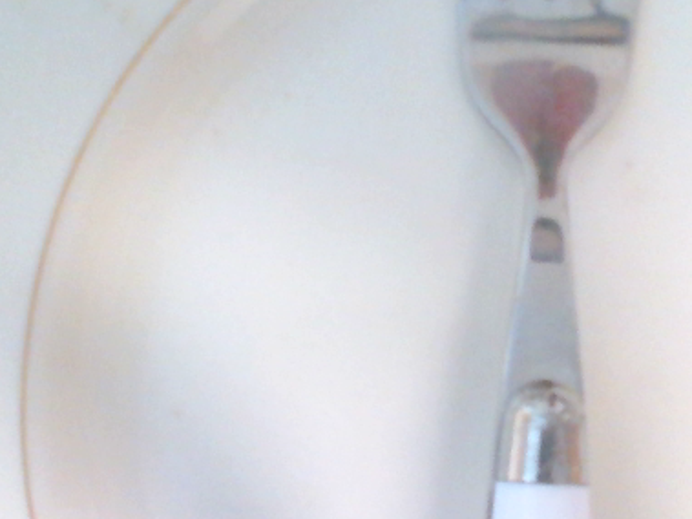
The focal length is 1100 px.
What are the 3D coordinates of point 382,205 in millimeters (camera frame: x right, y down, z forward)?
(6, -8, 173)

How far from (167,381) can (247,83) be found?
0.048 meters

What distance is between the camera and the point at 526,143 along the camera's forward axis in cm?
16.7

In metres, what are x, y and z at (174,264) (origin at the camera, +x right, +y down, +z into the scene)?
(-0.027, 0.001, 0.172)

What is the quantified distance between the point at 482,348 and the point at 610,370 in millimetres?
19

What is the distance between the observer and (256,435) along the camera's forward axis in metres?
0.169

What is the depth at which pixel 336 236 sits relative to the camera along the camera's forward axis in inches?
6.78

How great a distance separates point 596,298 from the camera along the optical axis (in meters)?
0.168

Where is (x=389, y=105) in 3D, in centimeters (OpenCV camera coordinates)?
(0.7, -2.4, 17.5)

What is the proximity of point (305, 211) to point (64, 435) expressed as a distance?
5.1 centimetres

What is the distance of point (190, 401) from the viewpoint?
0.560 feet

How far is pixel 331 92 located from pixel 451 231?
0.029 metres

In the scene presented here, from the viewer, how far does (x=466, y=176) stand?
173 mm

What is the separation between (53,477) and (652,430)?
9.1cm

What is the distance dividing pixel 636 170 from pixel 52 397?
3.79 inches

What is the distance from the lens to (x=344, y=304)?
0.171 meters

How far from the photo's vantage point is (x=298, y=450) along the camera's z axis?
16.9 cm

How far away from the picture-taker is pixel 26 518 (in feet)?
0.545
